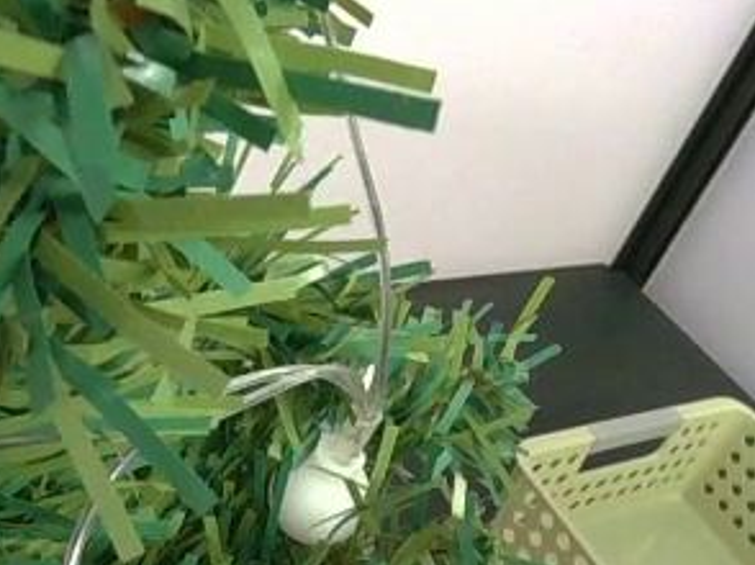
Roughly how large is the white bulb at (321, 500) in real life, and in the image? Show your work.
Actual span ≈ 1.6 cm
Edges: (311, 542), (338, 435)
Span in pixels = sqrt((338 - 311)^2 + (542 - 435)^2) = 110 px
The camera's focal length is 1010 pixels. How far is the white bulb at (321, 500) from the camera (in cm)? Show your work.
Distance = focal length * actual span / span in pixels = 1010 * 1.6 / 110 = 14.7 cm
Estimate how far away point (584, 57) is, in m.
0.734
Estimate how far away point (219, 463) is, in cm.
14.1
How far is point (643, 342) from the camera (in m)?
0.855
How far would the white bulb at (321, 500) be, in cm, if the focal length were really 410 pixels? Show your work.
Distance = focal length * actual span / span in pixels = 410 * 1.6 / 110 = 6.0 cm
